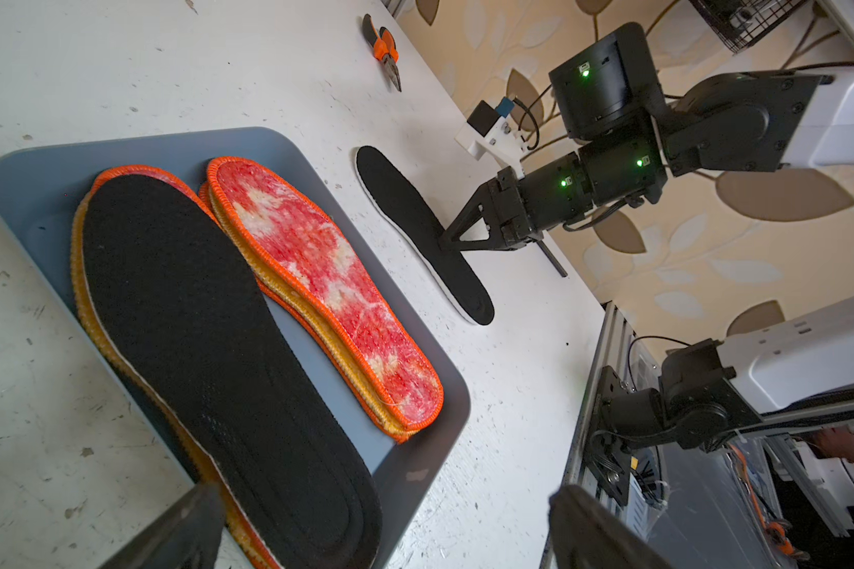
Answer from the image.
Input: how big is the black insole at pixel column 179, row 302 lengthwise
No need to be exact.
Output: 9 inches
